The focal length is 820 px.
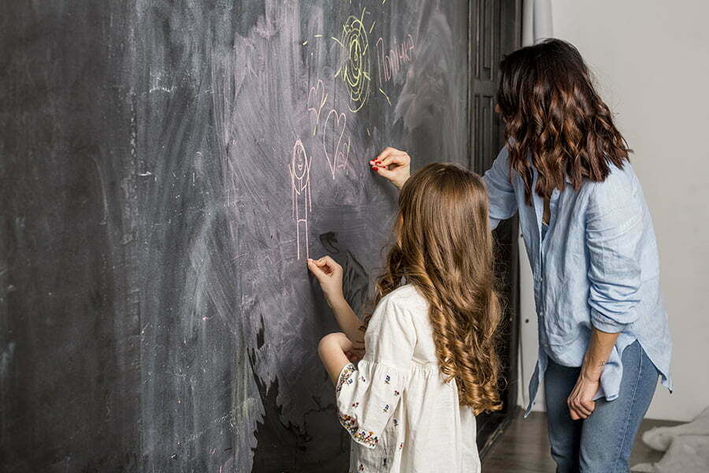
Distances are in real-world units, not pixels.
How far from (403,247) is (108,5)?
29.4 inches

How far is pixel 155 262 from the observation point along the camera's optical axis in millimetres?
1247

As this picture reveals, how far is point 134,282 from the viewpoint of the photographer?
3.92 ft

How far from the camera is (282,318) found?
169cm

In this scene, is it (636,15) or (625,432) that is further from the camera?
(636,15)

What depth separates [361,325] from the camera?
5.79 feet

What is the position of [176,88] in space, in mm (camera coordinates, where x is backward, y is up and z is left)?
(-1293, 233, 281)

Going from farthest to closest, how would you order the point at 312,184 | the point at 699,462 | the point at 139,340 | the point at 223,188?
the point at 699,462
the point at 312,184
the point at 223,188
the point at 139,340

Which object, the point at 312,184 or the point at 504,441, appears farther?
the point at 504,441

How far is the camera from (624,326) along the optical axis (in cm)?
181

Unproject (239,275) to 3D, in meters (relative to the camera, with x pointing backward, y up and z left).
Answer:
(-1.50, -0.07, 0.21)

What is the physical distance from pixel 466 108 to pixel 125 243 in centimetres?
221

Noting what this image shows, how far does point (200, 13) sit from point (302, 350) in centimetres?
77

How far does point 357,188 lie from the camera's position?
2068 millimetres

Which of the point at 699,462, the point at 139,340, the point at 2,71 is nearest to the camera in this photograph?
the point at 2,71

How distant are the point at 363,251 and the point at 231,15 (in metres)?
0.86

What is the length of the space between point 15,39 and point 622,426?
153 cm

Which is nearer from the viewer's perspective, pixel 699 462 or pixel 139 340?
pixel 139 340

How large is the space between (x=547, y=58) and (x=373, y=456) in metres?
0.95

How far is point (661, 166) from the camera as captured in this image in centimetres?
409

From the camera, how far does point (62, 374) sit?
41.5 inches

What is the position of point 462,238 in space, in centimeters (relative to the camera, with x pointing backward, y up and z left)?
(-159, 0, -21)

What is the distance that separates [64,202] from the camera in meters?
1.04
